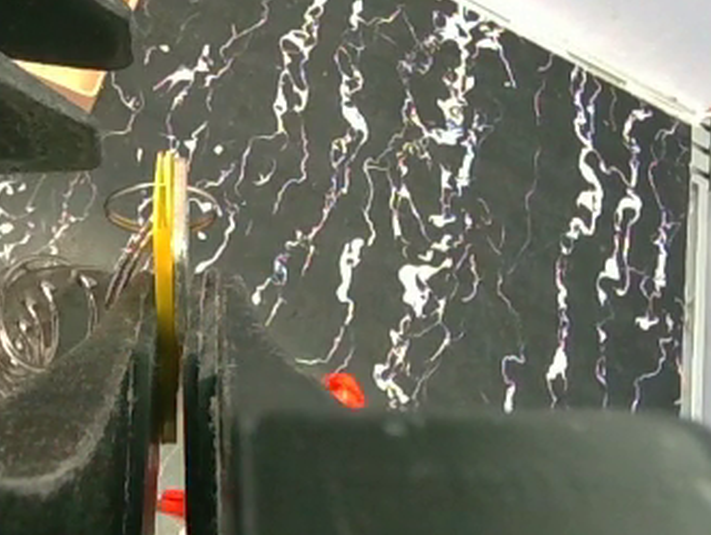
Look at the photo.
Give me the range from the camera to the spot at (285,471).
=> Roughly 1.5 inches from the viewpoint.
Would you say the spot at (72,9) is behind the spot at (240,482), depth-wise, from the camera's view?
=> Yes
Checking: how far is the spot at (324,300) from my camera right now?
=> Depth: 23.4 inches.
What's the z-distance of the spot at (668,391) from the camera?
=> The spot at (668,391) sits about 27.7 inches away.
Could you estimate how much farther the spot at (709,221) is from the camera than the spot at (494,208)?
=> Just about 4.8 inches.
